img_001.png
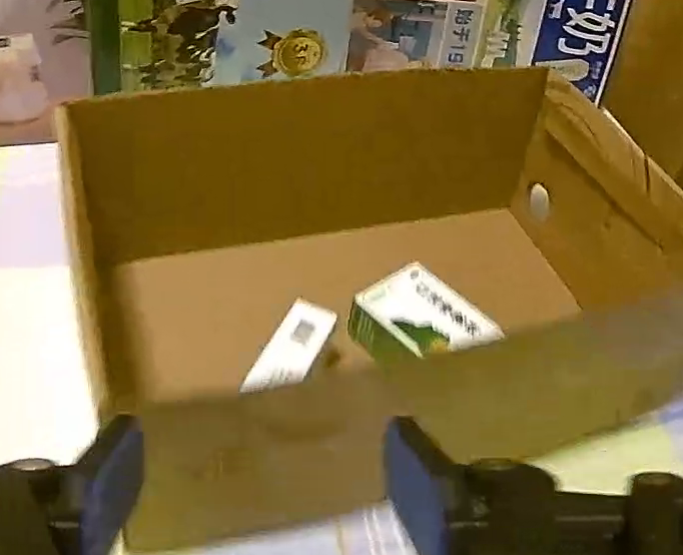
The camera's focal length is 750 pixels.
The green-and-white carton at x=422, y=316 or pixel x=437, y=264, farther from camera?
That's pixel x=437, y=264.

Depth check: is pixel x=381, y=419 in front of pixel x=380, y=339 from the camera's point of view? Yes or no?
Yes.

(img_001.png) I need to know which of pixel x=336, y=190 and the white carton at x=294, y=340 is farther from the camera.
Pixel x=336, y=190.

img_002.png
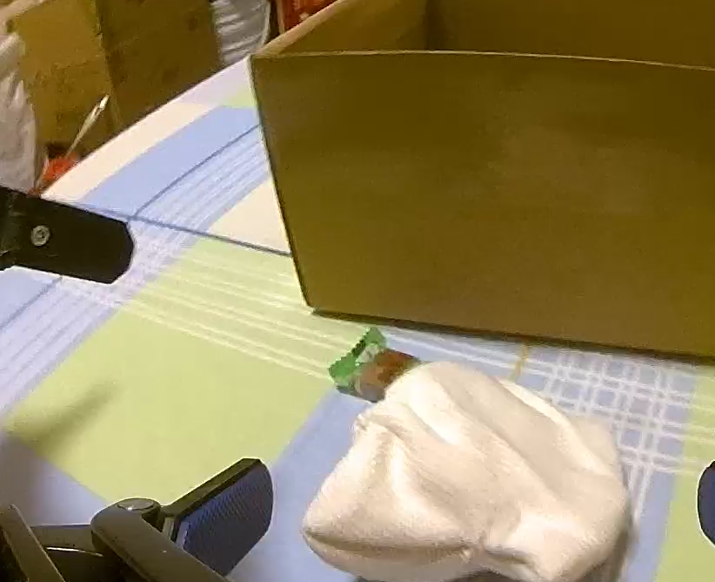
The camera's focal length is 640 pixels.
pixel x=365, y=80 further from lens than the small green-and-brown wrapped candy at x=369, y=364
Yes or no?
No.

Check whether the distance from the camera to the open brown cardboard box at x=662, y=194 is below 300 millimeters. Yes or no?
Yes.

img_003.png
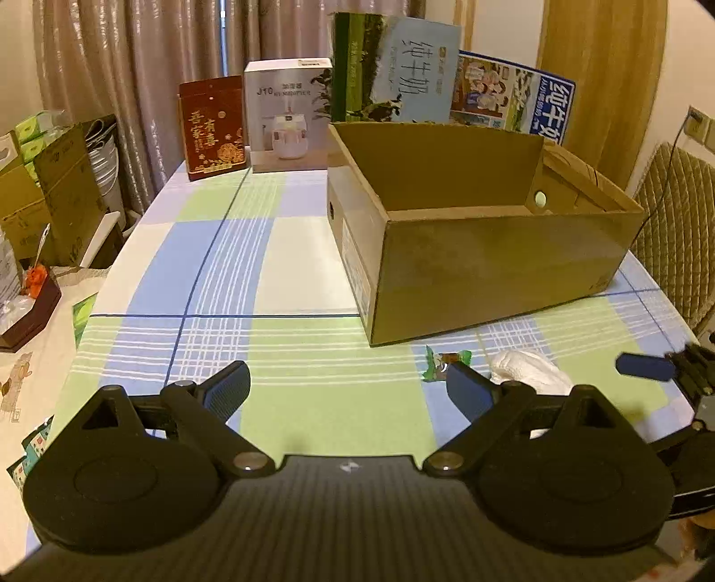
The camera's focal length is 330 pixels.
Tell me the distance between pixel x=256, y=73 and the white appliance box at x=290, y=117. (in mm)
The distance is about 92 millimeters.

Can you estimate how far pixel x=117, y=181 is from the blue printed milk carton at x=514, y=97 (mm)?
1528 millimeters

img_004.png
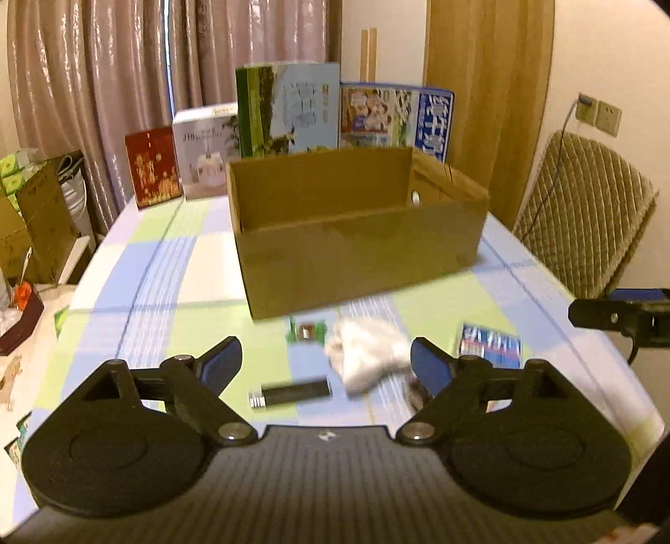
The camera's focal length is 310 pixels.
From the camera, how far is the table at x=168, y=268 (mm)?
Estimated at 451 millimeters.

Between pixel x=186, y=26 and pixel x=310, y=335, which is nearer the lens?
Pixel x=310, y=335.

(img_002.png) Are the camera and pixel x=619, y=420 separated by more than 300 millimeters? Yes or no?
No.

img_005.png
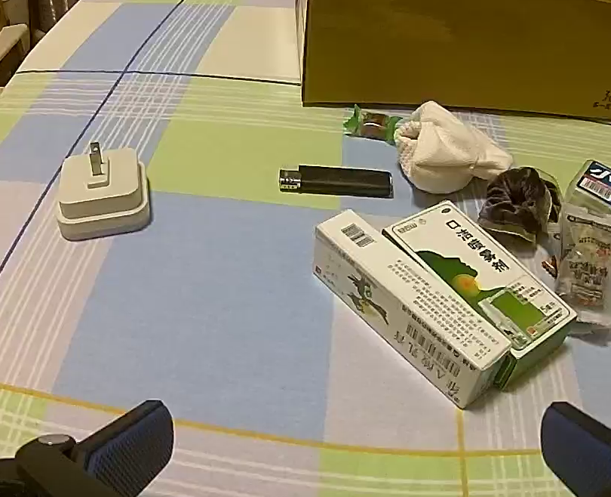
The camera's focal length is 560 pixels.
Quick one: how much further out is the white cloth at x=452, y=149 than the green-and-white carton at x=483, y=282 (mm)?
Depth difference is 73 millimeters.

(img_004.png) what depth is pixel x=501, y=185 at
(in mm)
Estimated at 946 millimeters.

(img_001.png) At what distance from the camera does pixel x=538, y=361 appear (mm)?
Close to 331 millimeters.

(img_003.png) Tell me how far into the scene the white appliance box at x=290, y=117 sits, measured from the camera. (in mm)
476 millimeters.

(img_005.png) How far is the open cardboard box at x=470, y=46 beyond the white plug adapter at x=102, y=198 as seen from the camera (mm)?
It's 98 millimeters farther away.

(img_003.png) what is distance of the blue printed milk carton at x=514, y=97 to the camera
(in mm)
It's 508 millimeters away.

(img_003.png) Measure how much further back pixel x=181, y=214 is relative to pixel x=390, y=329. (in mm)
By about 157 millimeters.

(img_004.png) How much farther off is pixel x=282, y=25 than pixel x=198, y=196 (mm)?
I'd say 526 millimeters.

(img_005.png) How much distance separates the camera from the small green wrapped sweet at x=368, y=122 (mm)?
Around 453 millimeters.

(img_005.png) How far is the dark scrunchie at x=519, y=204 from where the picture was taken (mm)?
That's 376 millimeters.

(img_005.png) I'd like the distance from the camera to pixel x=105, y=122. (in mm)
The camera is 460 millimeters from pixel x=105, y=122.

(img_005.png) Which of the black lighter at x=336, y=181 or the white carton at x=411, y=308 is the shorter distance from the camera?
The white carton, it seems.

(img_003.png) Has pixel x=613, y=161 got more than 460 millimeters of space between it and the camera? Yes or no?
Yes.

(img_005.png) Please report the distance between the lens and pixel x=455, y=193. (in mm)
413 millimeters from the camera.

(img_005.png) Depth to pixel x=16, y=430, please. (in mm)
Estimated at 260 millimeters.

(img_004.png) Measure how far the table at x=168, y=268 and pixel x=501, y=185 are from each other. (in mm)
Looks like 1032 millimeters.

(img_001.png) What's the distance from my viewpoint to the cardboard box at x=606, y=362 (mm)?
I'd estimate 362 millimeters.

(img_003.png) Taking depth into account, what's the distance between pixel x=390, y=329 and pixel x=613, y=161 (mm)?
I'd say 965 millimeters.

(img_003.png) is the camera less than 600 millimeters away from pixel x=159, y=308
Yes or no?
Yes.

